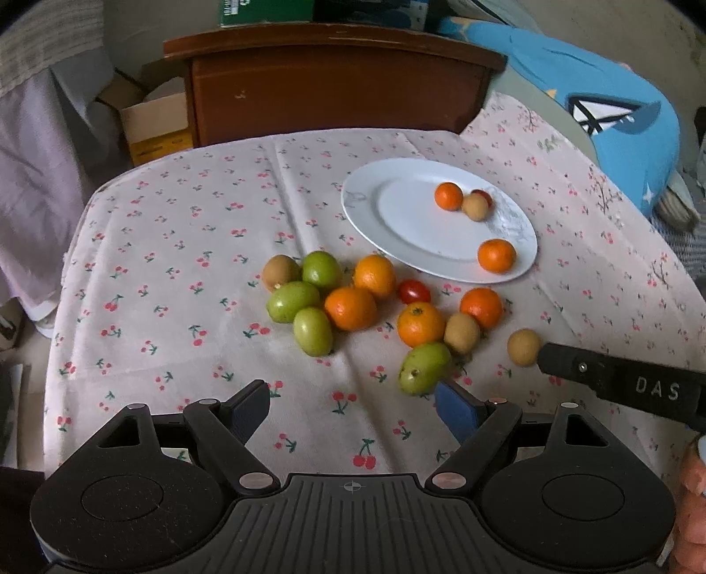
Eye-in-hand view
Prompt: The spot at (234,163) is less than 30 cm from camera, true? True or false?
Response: false

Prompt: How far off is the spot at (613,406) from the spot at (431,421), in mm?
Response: I get 159 mm.

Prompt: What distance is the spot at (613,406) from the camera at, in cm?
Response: Roughly 19 cm from the viewpoint.

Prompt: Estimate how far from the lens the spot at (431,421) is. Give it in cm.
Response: Looks like 18 cm.

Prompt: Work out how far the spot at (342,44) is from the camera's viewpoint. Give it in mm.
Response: 317 mm.

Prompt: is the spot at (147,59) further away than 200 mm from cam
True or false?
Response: true

